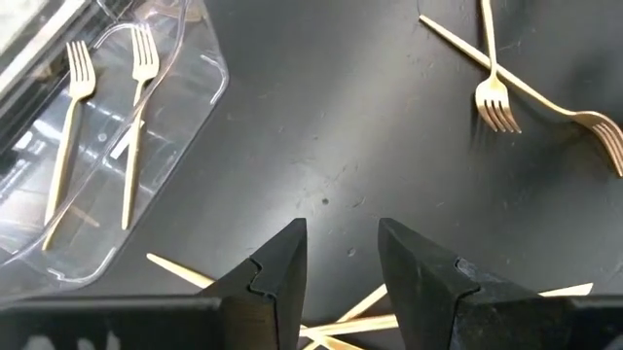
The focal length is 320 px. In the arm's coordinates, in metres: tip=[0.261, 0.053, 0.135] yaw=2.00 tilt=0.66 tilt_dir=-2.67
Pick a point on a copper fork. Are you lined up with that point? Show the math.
Copper fork: pixel (596, 122)
Going straight down, the gripper lands at: (335, 259)
Gap right in the image ≈ 0.212 m
Gap up in the image ≈ 0.104 m
Image right, in the arm's axes = (cos(yaw), sin(yaw)) = (cos(2.00), sin(2.00)) = (-0.416, 0.909)
Image up, in the arm's axes = (-sin(yaw), cos(yaw)) = (-0.909, -0.416)
Move = gap right × image right + gap up × image up = 0.212 × (-0.416, 0.909) + 0.104 × (-0.909, -0.416) = (-0.183, 0.149) m
Target = tip + move = (0.261, 0.053) + (-0.183, 0.149) = (0.078, 0.202) m
Distance to move = √((-0.183)² + 0.149²) = 0.236 m
Lined up (within 0.02 m)? 0.236 ≥ 0.02, so no
